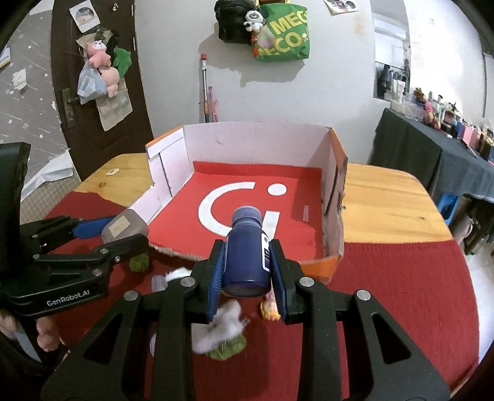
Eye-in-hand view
**Where would the dark blue bottle be in the camera's coordinate system (x right, y down, z forward)? Give x, y, z in cm.**
(0.0, 3.6, 8.9)

